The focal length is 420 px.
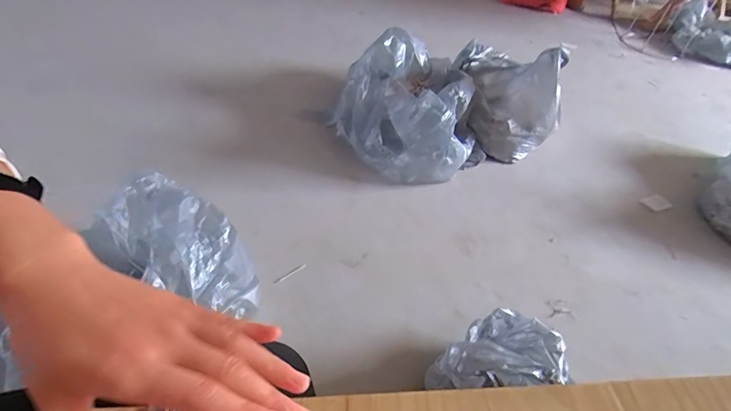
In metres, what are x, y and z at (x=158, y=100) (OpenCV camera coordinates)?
(-0.793, -0.401, 1.607)

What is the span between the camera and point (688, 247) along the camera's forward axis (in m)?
1.152

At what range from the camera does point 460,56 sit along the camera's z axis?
1.593 m

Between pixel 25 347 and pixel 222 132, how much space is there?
1415mm

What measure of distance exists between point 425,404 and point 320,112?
1421mm

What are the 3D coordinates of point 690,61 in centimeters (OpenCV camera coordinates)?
(171.2, -76.2, 221.6)

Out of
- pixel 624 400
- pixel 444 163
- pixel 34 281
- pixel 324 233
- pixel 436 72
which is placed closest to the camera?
pixel 34 281

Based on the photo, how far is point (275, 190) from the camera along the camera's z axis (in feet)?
4.018

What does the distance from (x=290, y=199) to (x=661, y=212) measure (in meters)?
1.153

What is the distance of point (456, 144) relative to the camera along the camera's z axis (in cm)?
119.7

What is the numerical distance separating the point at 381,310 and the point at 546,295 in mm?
396

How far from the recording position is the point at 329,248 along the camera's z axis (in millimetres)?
1032

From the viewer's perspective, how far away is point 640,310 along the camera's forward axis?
0.984 m

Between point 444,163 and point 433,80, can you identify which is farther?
point 433,80

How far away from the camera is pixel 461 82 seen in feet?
4.299

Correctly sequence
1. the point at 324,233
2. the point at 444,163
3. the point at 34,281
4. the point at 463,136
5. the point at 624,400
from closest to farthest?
the point at 34,281 → the point at 624,400 → the point at 324,233 → the point at 444,163 → the point at 463,136

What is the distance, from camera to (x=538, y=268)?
1051 mm

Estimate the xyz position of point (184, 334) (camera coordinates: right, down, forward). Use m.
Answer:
(-0.103, 0.074, 0.239)

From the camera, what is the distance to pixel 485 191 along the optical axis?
1.325m

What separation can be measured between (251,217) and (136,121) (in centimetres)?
71.1

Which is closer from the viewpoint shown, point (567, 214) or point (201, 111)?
point (567, 214)

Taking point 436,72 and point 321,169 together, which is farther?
point 436,72

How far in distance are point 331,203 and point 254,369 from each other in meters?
0.955
